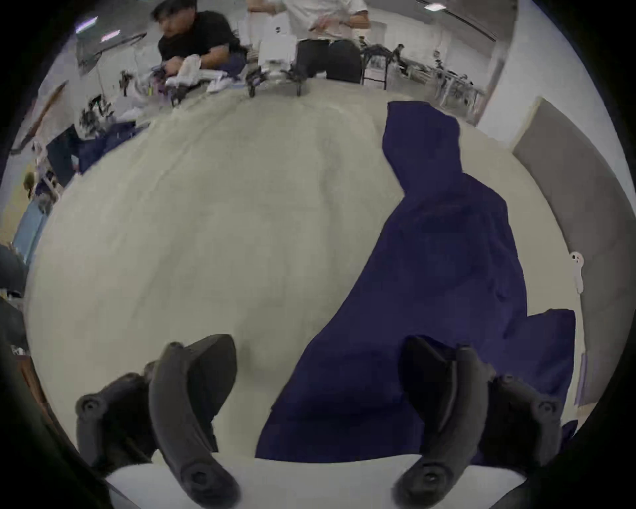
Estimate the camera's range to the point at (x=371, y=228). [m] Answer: 0.182
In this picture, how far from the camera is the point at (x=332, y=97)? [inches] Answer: 15.0
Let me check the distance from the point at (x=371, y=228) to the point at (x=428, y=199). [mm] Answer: 76
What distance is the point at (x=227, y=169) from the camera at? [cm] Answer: 21.0
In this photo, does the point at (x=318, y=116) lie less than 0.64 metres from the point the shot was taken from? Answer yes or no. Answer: Yes
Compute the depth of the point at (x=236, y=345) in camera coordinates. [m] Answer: 0.122
